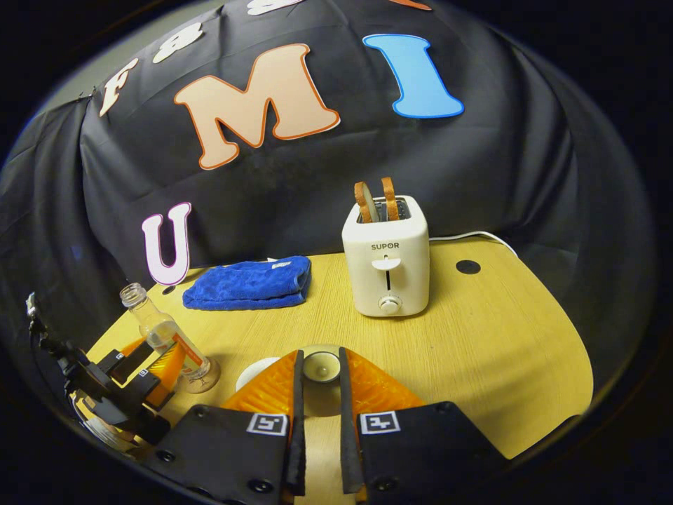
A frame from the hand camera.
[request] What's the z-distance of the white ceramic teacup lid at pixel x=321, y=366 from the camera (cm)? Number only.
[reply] 12.4
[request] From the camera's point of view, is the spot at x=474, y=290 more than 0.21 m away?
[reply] yep
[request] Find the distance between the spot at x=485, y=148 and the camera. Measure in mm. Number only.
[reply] 376
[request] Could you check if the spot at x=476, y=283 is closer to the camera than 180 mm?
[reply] nope
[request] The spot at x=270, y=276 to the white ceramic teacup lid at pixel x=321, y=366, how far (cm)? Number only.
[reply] 41.2
